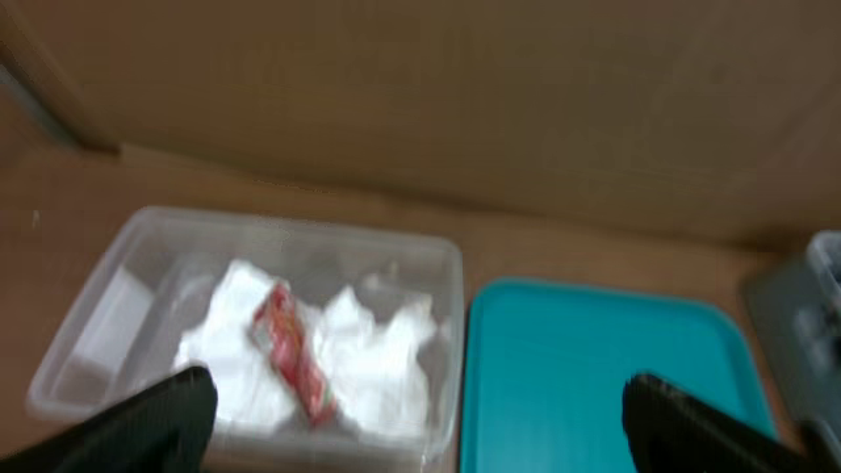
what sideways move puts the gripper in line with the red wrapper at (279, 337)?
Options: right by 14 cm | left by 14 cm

left by 14 cm

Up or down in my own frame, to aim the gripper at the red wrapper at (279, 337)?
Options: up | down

down

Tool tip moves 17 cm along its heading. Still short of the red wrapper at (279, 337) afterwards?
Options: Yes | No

Yes

